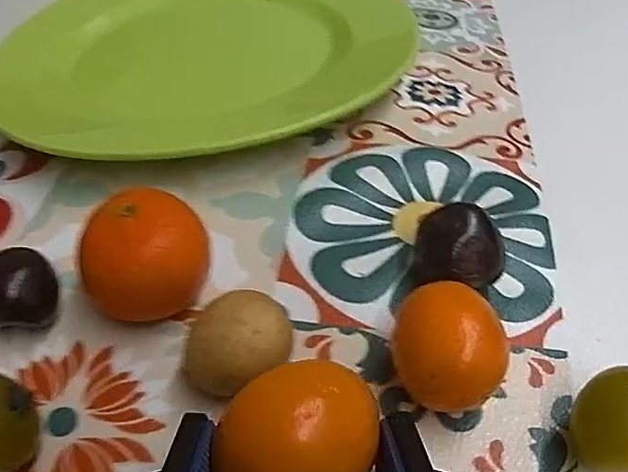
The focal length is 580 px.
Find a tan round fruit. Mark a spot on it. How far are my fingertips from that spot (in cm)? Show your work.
Where the fingertips would meet: at (301, 432), depth ≈ 12.9 cm
Tan round fruit: at (243, 332), depth ≈ 13.9 cm
Ahead = object depth − fingertip depth = 13.9 − 12.9 = 1.0 cm
Right of the fingertips ≈ -1.4 cm
Down from the fingertips ≈ -2.2 cm
Distance = √(ahead² + right² + down²) = √(1.0² + (-1.4)² + (-2.2)²) = 2.8 cm
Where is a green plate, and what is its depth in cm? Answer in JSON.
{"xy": [212, 54], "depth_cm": 27.2}
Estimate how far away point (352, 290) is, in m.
0.18
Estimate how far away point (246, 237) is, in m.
0.19
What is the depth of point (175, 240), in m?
0.16
